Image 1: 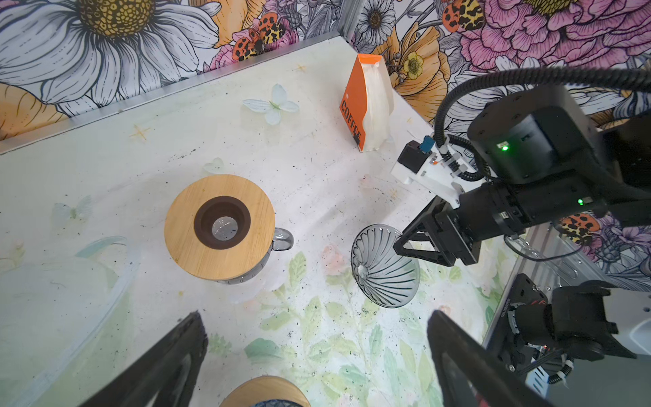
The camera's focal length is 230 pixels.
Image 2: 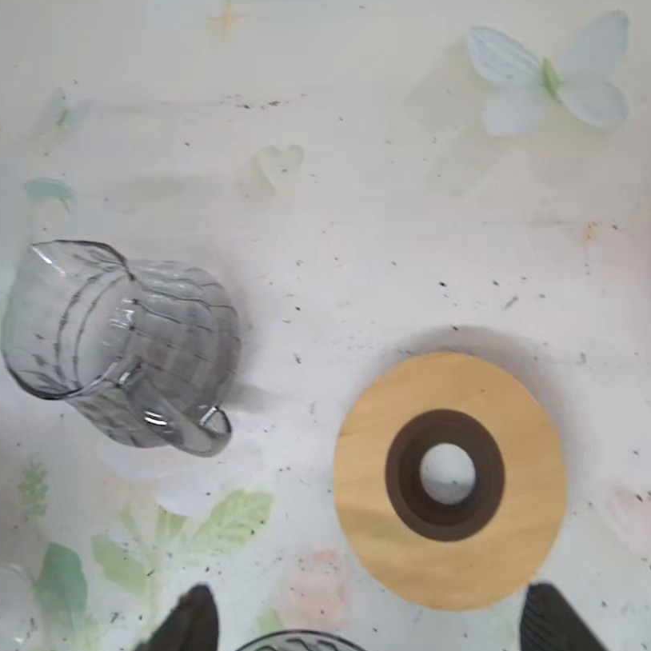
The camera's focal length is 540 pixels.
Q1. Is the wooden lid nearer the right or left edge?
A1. right

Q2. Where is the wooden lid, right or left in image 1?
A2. left

